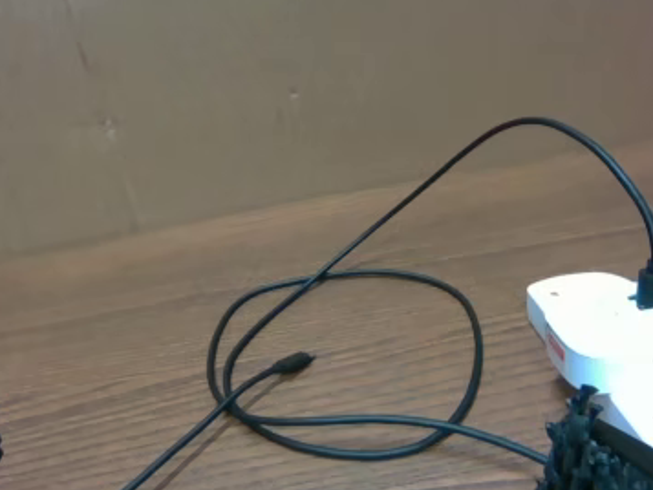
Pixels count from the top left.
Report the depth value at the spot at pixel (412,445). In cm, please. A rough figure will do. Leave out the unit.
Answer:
32
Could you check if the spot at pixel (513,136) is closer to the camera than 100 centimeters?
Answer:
yes
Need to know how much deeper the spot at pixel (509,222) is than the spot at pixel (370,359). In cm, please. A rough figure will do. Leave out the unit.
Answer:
13
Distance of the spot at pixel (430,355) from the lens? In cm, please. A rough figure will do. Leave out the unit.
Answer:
38
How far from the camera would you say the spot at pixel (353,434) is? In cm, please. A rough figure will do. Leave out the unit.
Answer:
34
